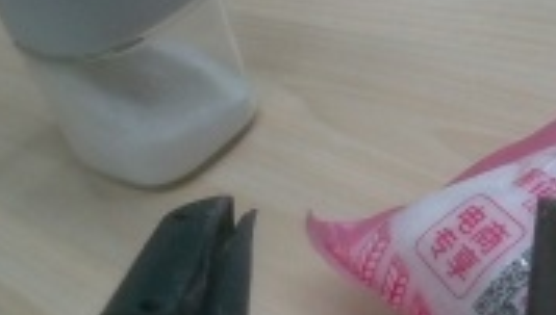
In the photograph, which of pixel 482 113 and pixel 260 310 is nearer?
pixel 260 310

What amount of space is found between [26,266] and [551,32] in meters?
0.249

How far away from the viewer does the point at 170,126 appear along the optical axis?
27.2cm

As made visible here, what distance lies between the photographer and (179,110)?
272mm

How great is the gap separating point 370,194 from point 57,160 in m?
0.154

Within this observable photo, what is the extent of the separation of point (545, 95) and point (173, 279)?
23.6 centimetres

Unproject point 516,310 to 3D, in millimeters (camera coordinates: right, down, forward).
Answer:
(53, 34, 146)

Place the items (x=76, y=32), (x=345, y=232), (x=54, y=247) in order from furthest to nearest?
(x=54, y=247)
(x=76, y=32)
(x=345, y=232)

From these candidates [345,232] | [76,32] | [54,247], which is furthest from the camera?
[54,247]

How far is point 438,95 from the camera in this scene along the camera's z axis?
29.2 centimetres

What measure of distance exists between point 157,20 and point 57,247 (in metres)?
0.099

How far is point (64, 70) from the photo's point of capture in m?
0.257

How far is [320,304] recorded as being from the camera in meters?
0.218

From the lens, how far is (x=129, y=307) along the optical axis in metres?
0.070

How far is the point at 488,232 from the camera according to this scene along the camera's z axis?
165 mm

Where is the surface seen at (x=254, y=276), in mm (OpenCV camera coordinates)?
(-8, 41, 235)

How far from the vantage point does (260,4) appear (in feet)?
1.315

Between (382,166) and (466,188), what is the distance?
8.0 centimetres

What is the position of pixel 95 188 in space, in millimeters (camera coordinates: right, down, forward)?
(-78, 14, 298)

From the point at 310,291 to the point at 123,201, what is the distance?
102mm

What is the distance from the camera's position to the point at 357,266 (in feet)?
0.650

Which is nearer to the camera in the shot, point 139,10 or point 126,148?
point 139,10

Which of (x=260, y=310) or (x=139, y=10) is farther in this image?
(x=139, y=10)
